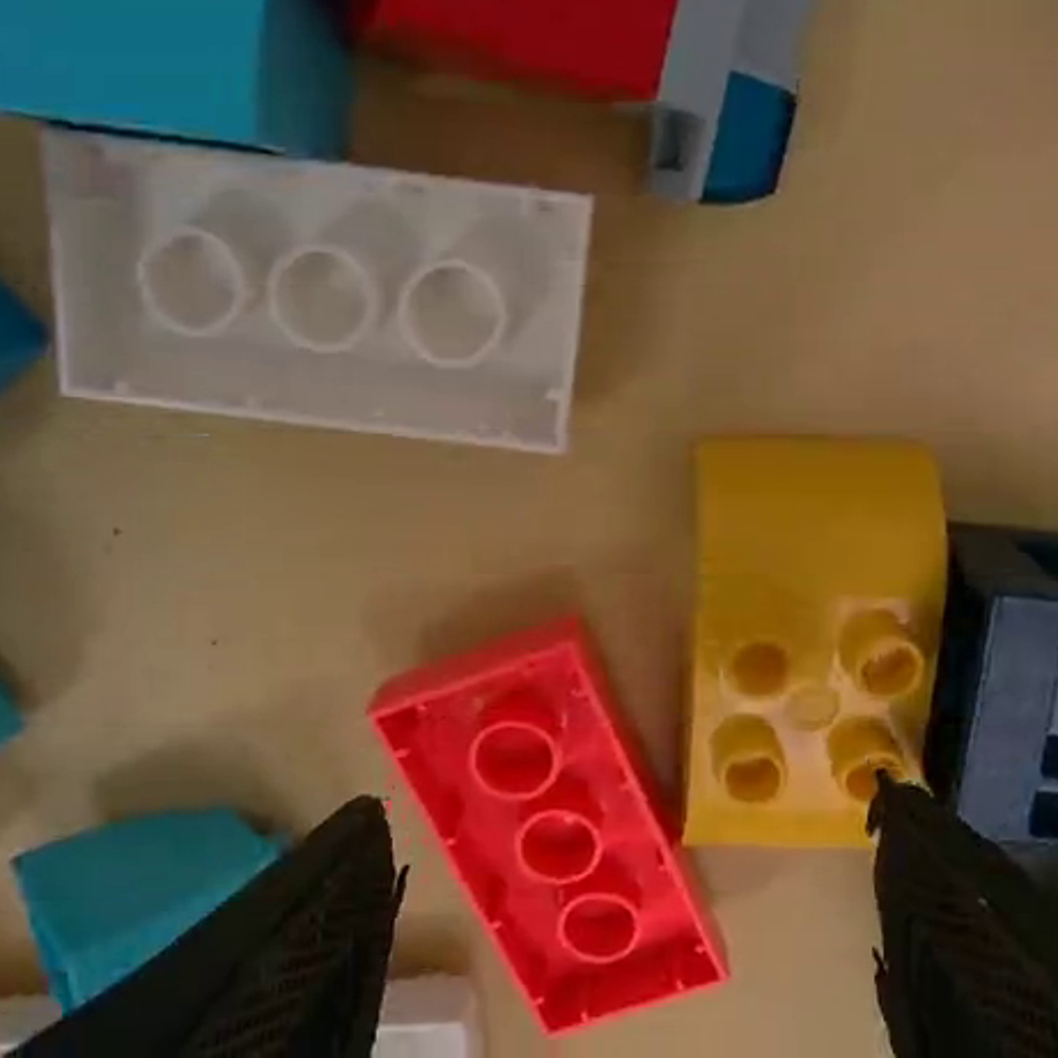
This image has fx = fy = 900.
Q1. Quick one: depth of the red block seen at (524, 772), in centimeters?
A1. About 13.3 cm.

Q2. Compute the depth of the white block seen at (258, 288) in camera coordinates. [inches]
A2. It's about 4.3 in away.

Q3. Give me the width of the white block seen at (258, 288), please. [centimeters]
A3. I'd say 3.2 cm.

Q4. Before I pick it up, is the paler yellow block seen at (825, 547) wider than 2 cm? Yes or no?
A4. yes

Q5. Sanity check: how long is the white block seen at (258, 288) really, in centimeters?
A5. Looks like 6.4 cm.

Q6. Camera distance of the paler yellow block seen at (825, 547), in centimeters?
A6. The camera is 11.6 cm from the paler yellow block seen at (825, 547).

